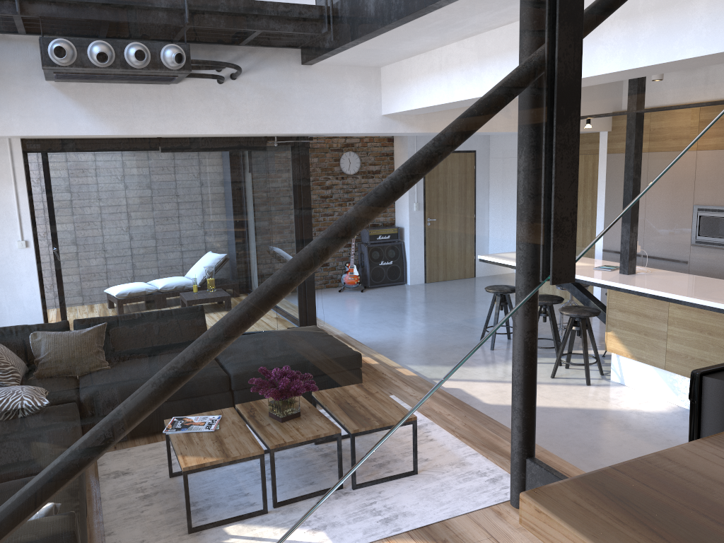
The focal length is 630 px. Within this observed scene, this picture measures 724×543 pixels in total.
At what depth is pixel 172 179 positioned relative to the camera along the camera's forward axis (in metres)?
0.42

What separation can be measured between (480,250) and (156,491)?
32 centimetres

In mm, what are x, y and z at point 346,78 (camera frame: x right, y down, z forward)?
(-12, -150, 463)

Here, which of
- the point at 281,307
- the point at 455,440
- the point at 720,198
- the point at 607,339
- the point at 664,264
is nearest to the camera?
the point at 281,307

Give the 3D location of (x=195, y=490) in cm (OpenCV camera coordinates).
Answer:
(-12, 15, 46)

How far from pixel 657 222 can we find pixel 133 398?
24.3 feet

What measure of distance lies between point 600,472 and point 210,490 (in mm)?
332

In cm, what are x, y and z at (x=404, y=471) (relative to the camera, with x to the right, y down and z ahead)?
(24, 110, 361)

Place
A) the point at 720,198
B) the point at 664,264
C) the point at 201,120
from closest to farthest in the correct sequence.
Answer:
the point at 201,120 < the point at 720,198 < the point at 664,264

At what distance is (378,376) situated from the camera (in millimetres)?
515

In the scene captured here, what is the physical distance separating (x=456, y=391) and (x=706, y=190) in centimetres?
341

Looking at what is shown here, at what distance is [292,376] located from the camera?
1.58 ft

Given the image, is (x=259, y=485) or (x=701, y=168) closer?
(x=259, y=485)

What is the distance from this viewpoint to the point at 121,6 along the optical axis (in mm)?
394

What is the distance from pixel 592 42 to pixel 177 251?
1.31 feet

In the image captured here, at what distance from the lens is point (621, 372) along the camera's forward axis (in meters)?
5.46

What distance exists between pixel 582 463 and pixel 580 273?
7.22 feet

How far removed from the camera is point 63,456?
0.42 m

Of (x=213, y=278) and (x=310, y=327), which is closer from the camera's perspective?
(x=213, y=278)

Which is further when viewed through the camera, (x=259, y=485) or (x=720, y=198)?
(x=720, y=198)

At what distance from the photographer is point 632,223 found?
5.55 m

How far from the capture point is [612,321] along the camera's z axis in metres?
5.38

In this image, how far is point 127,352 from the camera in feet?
1.40
